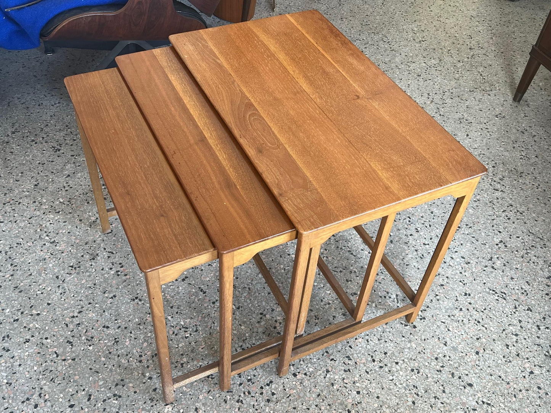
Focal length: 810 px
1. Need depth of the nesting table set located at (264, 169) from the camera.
1.98 meters.
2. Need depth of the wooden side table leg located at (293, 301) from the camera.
2.05 meters.
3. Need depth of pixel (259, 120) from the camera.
2.10 meters.
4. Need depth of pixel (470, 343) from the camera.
2.41 meters.
